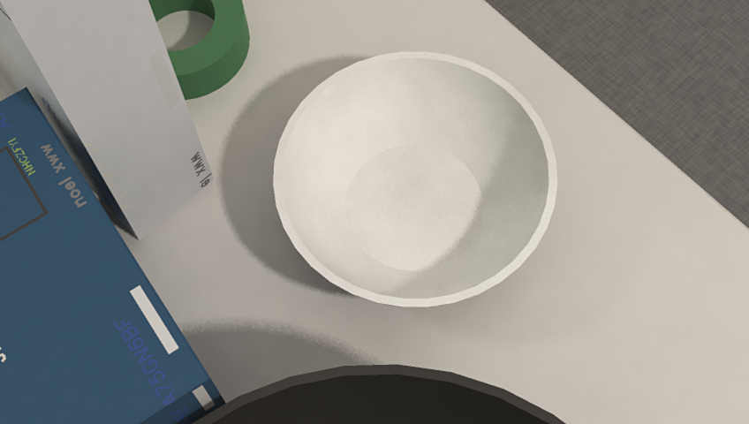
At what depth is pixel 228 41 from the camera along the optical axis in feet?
1.418

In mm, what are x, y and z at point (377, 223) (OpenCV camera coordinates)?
(1, 5, 415)

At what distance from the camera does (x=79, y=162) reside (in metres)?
0.396

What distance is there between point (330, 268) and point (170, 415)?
93 mm

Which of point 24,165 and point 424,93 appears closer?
point 24,165

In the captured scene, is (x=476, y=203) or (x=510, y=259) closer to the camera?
(x=510, y=259)

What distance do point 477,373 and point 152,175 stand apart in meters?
0.137

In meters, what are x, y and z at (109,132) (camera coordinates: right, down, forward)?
(-0.085, -0.025, 0.351)

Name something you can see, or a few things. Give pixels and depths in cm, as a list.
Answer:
- bowl (415, 178): 42.2 cm

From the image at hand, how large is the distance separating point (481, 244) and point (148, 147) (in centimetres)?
12.7

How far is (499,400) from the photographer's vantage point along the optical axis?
0.319 metres

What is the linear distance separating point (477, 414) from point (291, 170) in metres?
0.120

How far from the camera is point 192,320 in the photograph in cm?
40.5

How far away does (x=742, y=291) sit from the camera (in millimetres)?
405

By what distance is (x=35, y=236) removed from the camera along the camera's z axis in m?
0.326

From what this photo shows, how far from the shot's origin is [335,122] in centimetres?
41.7

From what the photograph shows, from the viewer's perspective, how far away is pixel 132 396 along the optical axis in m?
0.306

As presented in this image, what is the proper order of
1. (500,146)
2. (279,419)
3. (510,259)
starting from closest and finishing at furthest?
(279,419)
(510,259)
(500,146)
